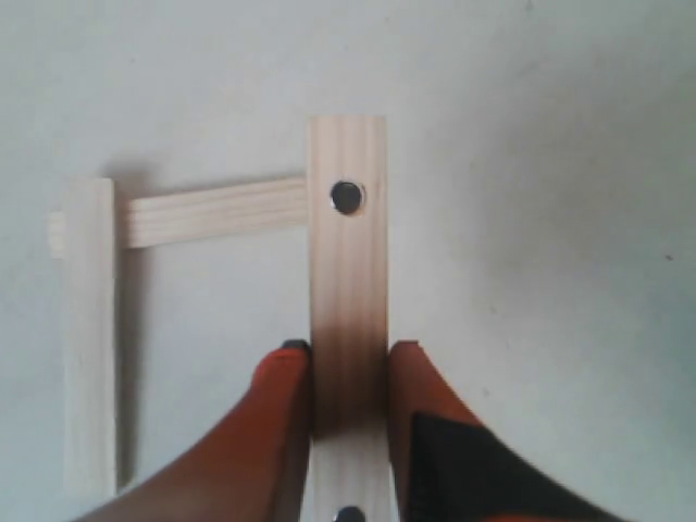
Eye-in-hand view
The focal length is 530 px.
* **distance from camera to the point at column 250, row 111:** 0.218 m
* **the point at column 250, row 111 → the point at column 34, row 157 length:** 0.085 m
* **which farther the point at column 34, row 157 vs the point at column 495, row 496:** The point at column 34, row 157
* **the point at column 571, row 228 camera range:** 0.216 m
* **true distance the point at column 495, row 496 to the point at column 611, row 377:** 0.171 m
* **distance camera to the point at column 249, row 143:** 0.216 m
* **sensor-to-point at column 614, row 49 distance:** 0.231 m
